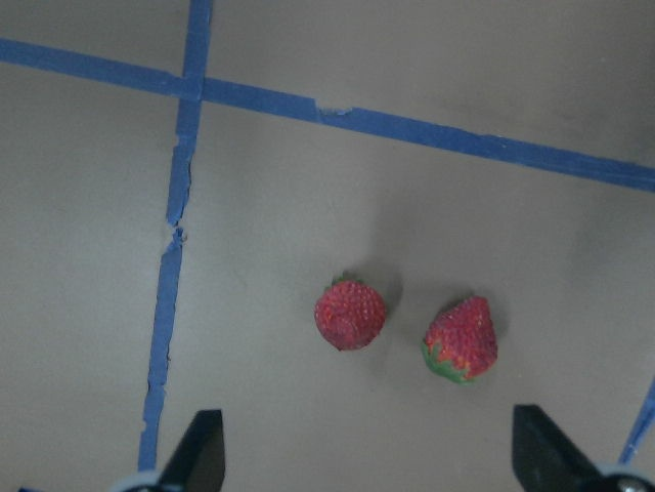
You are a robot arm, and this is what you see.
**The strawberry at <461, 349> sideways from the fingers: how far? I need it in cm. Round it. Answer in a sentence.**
Measured sideways from the fingers, the position of the strawberry at <461, 349> is 4 cm right.

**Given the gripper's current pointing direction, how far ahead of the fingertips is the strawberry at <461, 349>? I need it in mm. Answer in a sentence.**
The approach depth from the fingertips to the strawberry at <461, 349> is about 42 mm.

